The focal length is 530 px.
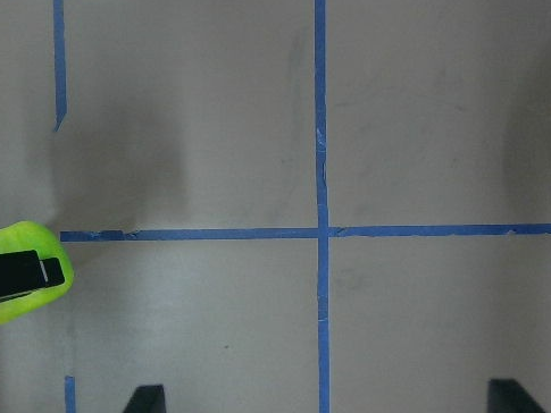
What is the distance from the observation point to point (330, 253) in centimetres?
49.5

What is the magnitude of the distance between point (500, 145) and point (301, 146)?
183mm

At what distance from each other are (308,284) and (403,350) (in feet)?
0.361

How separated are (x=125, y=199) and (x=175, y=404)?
203 mm

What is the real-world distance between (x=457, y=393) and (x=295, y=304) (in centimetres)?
17.5

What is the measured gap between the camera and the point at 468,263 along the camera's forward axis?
0.492 metres

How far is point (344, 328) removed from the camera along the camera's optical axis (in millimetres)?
499

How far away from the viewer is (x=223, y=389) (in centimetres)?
50.7

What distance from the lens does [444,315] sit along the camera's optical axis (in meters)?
0.495

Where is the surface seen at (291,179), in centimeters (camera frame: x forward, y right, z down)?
(49.2, 1.5, -2.5)

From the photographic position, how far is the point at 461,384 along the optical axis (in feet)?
1.637

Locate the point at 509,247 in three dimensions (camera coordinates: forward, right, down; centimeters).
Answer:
(48.9, 21.8, 3.9)

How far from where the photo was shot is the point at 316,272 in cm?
49.7

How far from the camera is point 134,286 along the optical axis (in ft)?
1.652

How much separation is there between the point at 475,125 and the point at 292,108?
0.555 ft

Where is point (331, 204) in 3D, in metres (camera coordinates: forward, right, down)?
(0.492, 0.052, -0.002)

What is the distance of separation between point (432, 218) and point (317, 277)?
120 millimetres

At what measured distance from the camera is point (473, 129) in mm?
484
